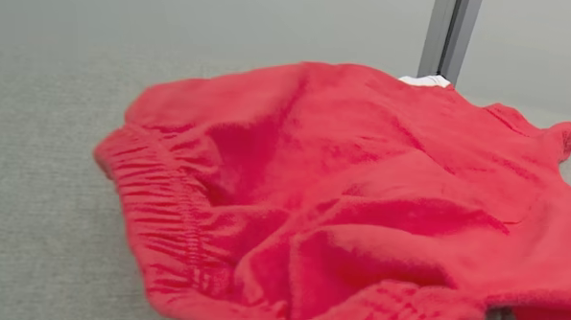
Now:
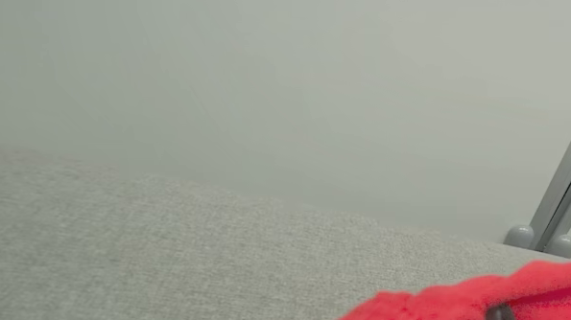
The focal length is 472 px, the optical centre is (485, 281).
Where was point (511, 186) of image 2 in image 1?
[392, 47]
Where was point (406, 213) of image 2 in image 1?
hidden
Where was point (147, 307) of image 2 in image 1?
[9, 94]
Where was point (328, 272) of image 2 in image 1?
[178, 76]
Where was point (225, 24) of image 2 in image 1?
out of view
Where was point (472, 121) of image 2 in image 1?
out of view
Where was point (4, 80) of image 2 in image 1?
out of view
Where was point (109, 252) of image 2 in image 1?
out of view
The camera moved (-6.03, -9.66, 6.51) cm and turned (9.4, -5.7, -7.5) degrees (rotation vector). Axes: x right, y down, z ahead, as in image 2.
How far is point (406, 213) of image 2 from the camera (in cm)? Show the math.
In image 1: hidden, so can't triangulate
Estimated depth ≈ 64.6 cm
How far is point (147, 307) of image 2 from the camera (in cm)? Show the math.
In image 1: (9, 94)
Lens distortion: too large to triangulate
Estimated depth ≈ 20.1 cm
